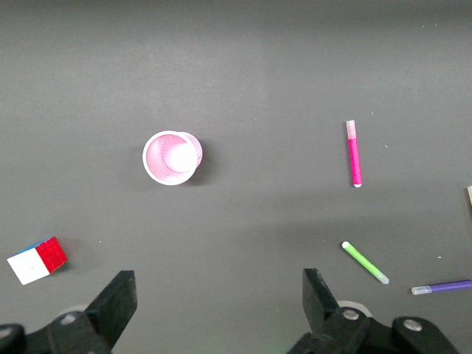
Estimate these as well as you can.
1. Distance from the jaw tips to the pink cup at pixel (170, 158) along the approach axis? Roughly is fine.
approximately 402mm
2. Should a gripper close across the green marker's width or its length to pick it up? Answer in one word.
Width
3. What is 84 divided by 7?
It's 12
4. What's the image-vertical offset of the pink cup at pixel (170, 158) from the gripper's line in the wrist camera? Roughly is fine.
70mm up
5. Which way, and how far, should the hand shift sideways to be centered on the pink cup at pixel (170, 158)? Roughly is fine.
122mm left
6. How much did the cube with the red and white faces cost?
I can't tell what the cube cost from a photo.
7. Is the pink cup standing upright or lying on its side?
The pink cup is standing upright.
